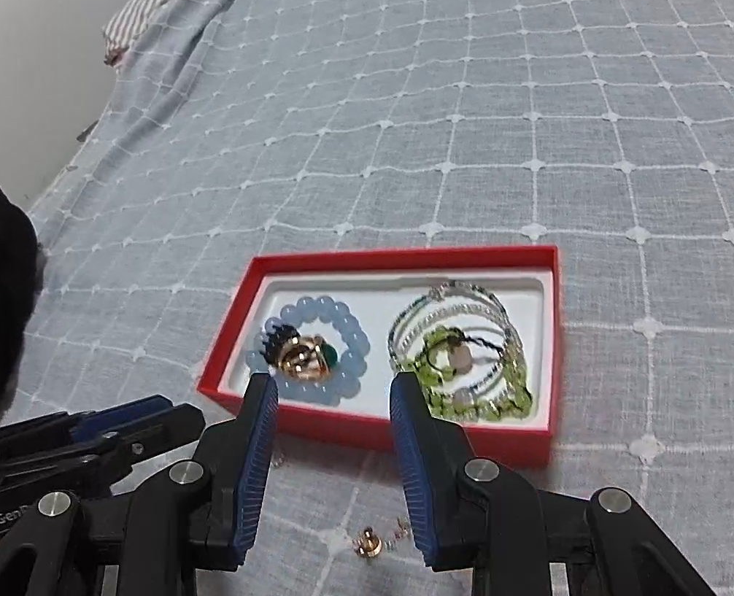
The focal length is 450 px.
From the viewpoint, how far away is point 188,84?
2.351 feet

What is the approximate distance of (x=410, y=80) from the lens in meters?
0.470

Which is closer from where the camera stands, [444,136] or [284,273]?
[284,273]

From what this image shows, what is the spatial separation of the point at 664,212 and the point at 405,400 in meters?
0.255

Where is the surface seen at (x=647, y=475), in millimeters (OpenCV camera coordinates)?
(134, 85, 171)

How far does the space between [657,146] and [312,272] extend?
11.25 inches

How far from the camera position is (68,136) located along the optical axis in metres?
1.460

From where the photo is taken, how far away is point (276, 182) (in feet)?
1.400

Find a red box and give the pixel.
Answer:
(380, 431)

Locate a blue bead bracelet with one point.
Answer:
(357, 334)

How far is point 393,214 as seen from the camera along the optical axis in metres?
0.337

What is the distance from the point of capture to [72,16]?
1320 mm

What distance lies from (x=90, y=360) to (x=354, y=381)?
287 mm

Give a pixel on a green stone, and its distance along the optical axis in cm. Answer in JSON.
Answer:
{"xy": [329, 357], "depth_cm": 22.5}

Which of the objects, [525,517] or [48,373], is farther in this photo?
[48,373]

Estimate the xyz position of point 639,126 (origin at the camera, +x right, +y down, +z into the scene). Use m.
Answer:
(0.234, -0.140, 0.309)

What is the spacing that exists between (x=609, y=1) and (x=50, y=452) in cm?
69.1

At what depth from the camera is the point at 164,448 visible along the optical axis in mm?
178

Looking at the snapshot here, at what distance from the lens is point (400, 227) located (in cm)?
32.6
